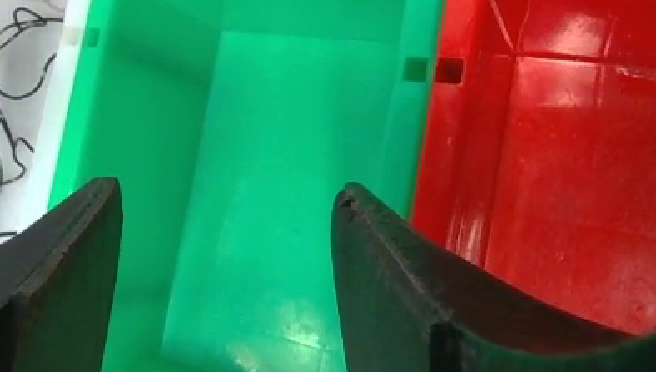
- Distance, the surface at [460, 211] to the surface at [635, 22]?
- 72 mm.
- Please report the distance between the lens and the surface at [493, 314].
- 84 mm.
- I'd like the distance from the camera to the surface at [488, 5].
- 201 mm.
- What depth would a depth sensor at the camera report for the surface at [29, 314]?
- 82 mm.
